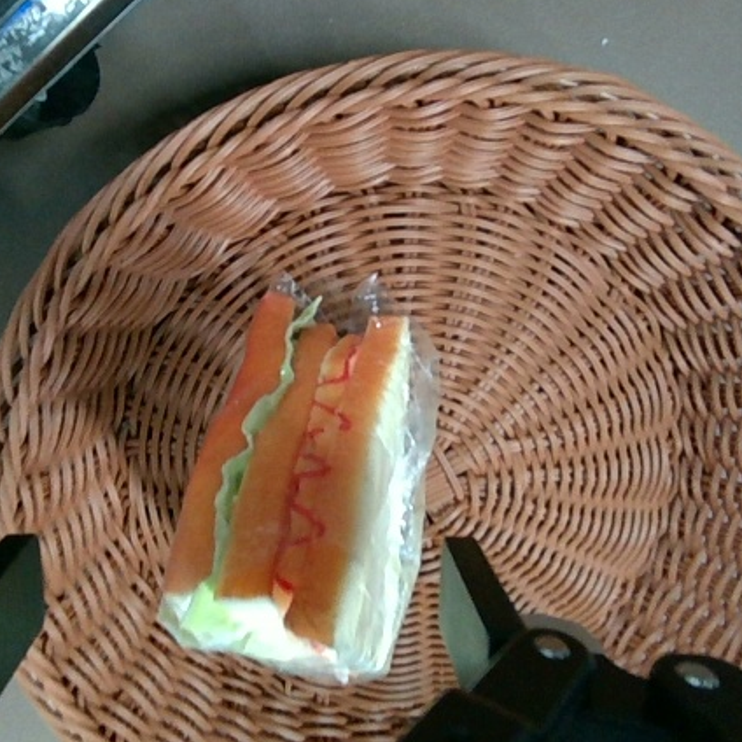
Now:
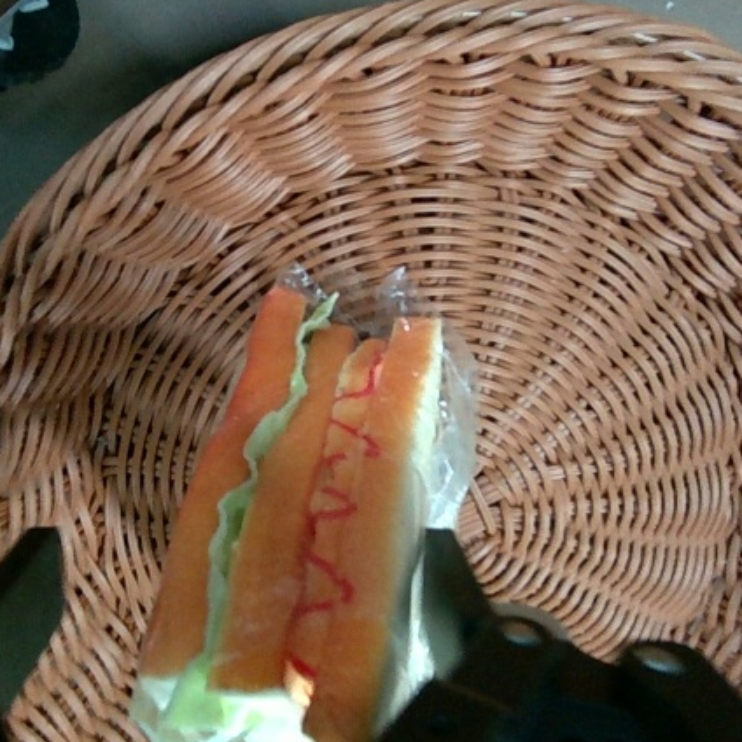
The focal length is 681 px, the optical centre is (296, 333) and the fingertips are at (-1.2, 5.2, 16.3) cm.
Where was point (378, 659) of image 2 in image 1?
[342, 575]
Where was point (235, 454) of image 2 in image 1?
[235, 429]
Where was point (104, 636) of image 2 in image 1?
[130, 592]
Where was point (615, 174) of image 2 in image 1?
[555, 190]
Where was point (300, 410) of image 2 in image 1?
[288, 394]
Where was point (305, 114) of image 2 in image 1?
[289, 150]
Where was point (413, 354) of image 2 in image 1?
[383, 347]
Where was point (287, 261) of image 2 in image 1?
[279, 270]
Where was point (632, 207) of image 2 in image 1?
[574, 217]
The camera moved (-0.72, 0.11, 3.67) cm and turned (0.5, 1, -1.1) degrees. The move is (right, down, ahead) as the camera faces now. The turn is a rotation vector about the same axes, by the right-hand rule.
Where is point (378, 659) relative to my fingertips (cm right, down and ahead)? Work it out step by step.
Same point in image 1: (342, 575)
Lens distortion: small
Corrected for the turn = (342, 575) rotated by (-0.5, -1, 1.1) degrees = (325, 582)
Disparity in y = 582 - 659 = -77 px
Pixels from centre = 582 - 333 = 249 px
Depth = (focal length * move down - pixels from centre * move ahead) / disparity = (681 * 0.11 - 249 * 3.67) / (-77) = (74.91 - 913.83) / (-77) = -838.92 / (-77) = 10.9 cm
Right of the camera = (x - centre x) * depth / focal length = (378 - 296) * 10.9 / 681 = 1.3 cm
Down from the camera = (y - centre y) * depth / focal length = (659 - 333) * 10.9 / 681 = 5.2 cm
From the fingertips = (right, down, depth) - fingertips = (1.3, 5.2, 10.9) - (-1.2, 5.2, 16.3) = (2.5, 0.0, -5.4) cm
Between the fingers? no
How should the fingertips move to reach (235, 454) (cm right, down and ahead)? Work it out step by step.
Same point in image 1: (235, 429)
Lens distortion: small
Corrected for the turn = (235, 429) rotated by (-0.5, -1, 1.1) degrees = (221, 434)
Disparity in y = 434 - 454 = -20 px
Pixels from centre = 434 - 333 = 101 px
Depth = (focal length * move down - pixels from centre * move ahead) / disparity = (681 * 0.11 - 101 * 3.67) / (-20) = (74.91 - 370.67) / (-20) = -295.76 / (-20) = 14.8 cm
Right of the camera = (x - centre x) * depth / focal length = (235 - 296) * 14.8 / 681 = -1.3 cm
Down from the camera = (y - centre y) * depth / focal length = (454 - 333) * 14.8 / 681 = 2.6 cm
From the fingertips = (right, down, depth) - fingertips = (-1.3, 2.6, 14.8) - (-1.2, 5.2, 16.3) = (-0.1, -2.6, -1.5) cm
Between the fingers? no
